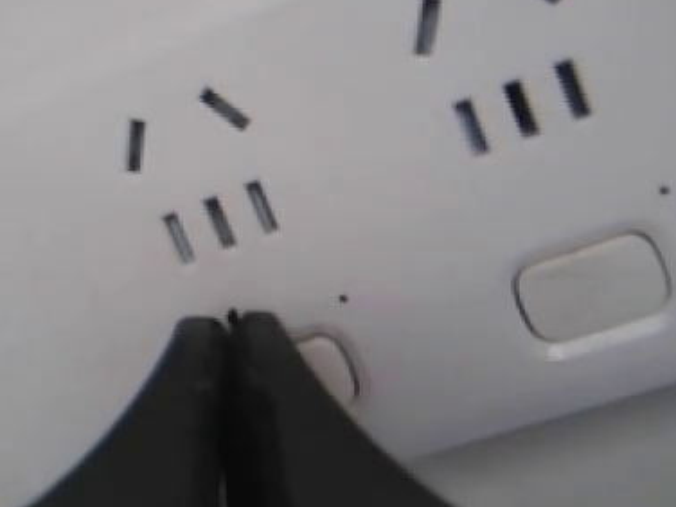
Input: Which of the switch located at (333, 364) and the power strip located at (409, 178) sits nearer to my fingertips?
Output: switch
